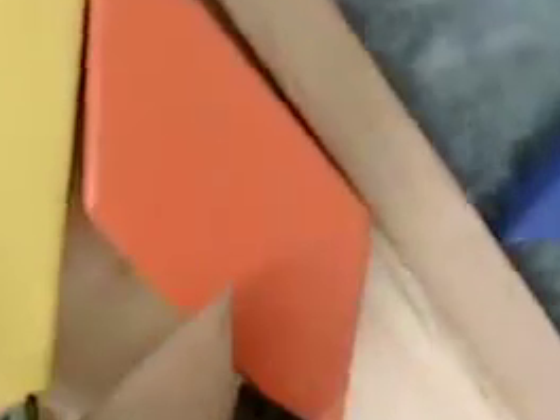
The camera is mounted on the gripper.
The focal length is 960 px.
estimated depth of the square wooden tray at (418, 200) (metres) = 0.11
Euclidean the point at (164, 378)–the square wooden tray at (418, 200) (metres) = 0.03
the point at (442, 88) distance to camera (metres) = 0.11
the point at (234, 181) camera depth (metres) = 0.11
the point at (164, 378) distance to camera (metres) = 0.11
